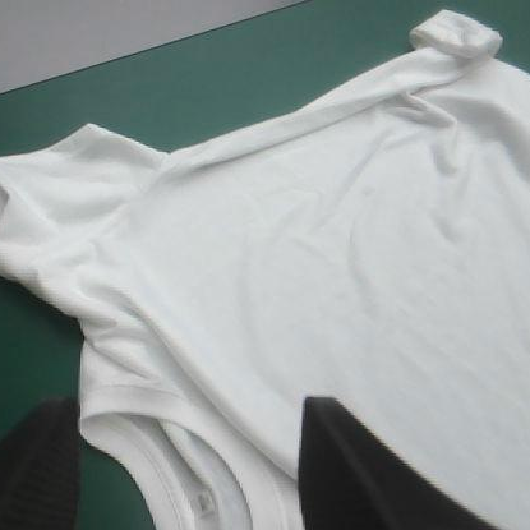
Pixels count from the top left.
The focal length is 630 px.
the collar near (204, 512) side relative to gripper (left/right): right
the collar near (204, 512) ahead of fingertips along the gripper's pointing direction (centimetres): 23.9
the collar near (204, 512) up/down from approach axis (gripper frame) (centimetres; count down as positive): 22.7
